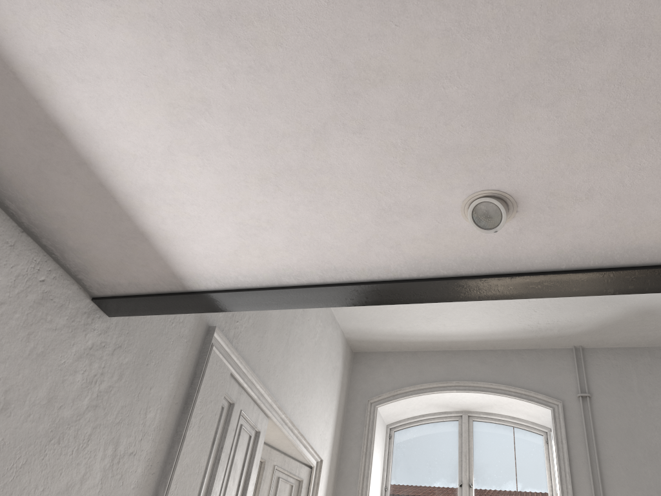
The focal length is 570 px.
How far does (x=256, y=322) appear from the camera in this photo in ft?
14.4

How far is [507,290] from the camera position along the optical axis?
86.2 inches

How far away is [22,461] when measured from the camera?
2283mm

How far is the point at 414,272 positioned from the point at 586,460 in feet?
13.8

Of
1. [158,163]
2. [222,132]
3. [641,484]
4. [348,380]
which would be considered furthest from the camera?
[348,380]

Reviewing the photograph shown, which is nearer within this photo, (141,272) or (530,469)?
(141,272)

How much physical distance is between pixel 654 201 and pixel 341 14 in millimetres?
1109

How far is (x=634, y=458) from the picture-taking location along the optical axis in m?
5.24

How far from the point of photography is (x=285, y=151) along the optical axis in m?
1.81

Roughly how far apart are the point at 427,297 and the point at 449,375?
4250mm

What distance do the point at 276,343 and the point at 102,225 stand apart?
265 centimetres

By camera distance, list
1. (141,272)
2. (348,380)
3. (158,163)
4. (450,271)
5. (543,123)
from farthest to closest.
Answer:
1. (348,380)
2. (141,272)
3. (450,271)
4. (158,163)
5. (543,123)

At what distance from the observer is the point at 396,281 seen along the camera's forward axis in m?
2.26

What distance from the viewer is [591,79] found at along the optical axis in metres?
1.47

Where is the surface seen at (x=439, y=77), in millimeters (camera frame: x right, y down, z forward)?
(292, -468, 1530)

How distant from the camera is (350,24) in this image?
1447 mm

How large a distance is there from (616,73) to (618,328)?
490 centimetres

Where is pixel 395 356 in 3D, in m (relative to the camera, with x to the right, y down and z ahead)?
(0.75, 1.19, 6.63)

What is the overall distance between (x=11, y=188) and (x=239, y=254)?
0.89 meters

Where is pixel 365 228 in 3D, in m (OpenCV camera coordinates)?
(0.13, -0.09, 2.05)

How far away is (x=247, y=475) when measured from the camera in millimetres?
4153

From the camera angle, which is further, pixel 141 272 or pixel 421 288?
pixel 141 272

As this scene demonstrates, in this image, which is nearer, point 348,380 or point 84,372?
point 84,372
